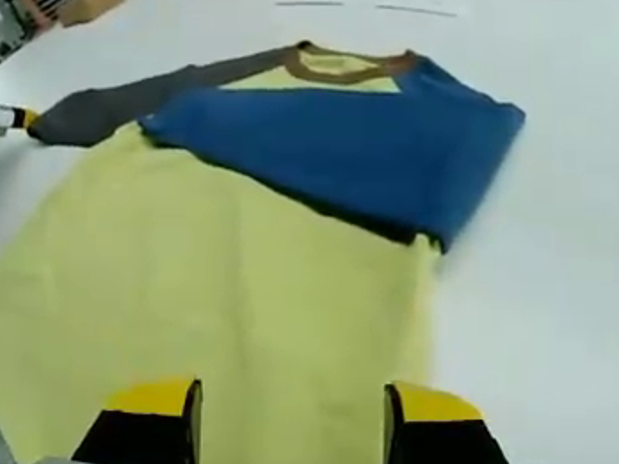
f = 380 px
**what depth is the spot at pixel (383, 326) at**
16.8 centimetres

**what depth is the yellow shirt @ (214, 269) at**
21.1 centimetres

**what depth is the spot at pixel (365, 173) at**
22.7 centimetres

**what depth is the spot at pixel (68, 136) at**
37.0 centimetres

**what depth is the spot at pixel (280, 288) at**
19.5 centimetres

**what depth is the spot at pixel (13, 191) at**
33.4 centimetres

